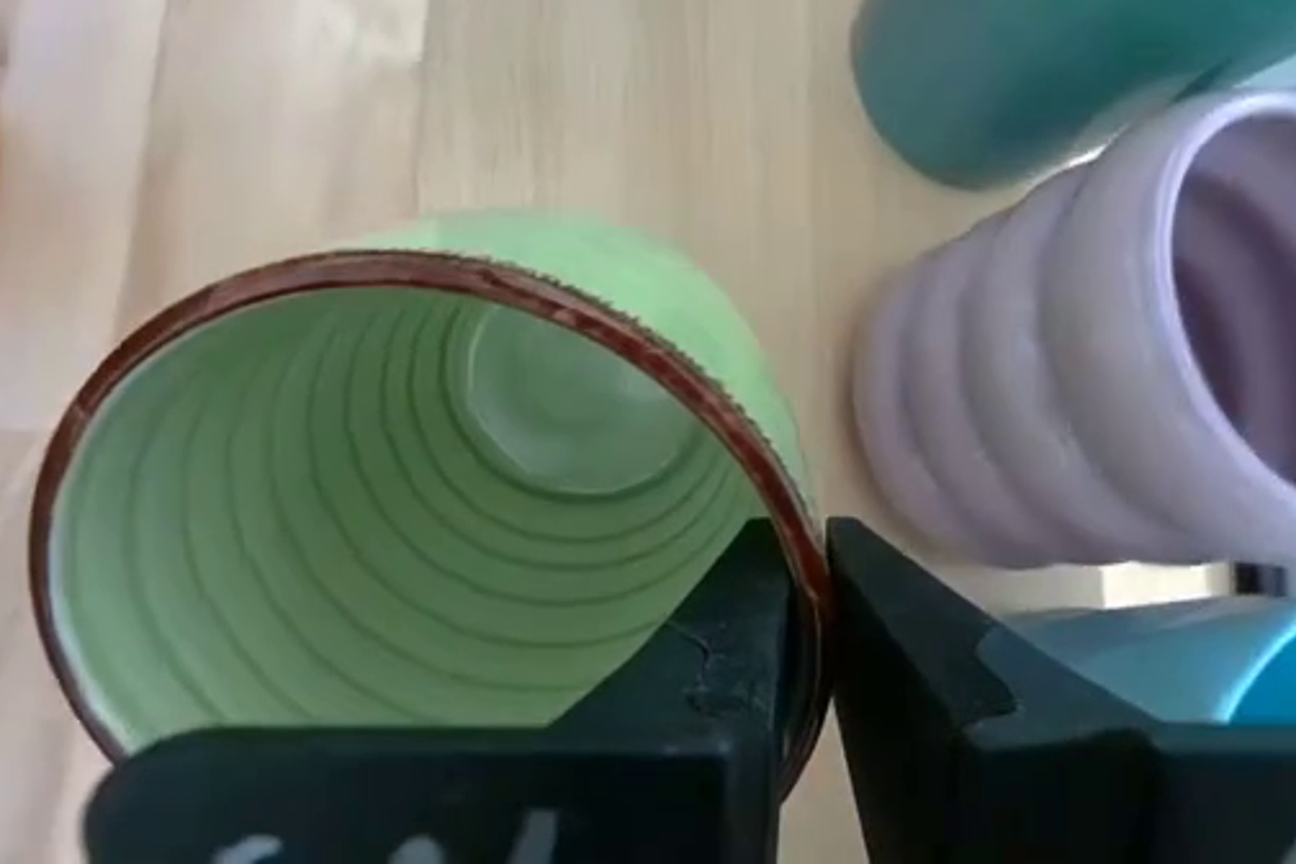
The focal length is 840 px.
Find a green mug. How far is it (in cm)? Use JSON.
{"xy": [415, 464], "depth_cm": 14.5}
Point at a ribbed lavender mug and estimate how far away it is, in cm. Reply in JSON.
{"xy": [1176, 376], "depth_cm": 13.2}
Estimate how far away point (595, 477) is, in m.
0.157
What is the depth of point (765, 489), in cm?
8.9
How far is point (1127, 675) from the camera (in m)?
0.159
